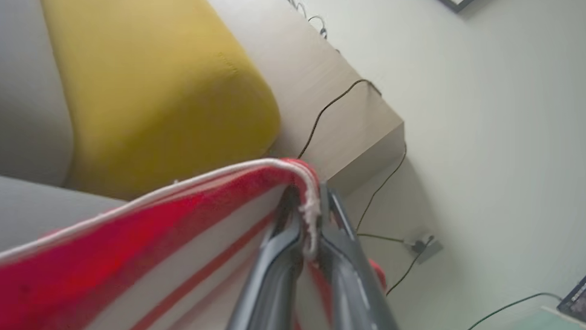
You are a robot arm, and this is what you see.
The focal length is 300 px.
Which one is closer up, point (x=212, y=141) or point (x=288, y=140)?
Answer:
Point (x=212, y=141).
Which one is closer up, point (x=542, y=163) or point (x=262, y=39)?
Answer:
Point (x=542, y=163).
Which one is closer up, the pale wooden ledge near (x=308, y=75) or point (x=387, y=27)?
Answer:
The pale wooden ledge near (x=308, y=75).
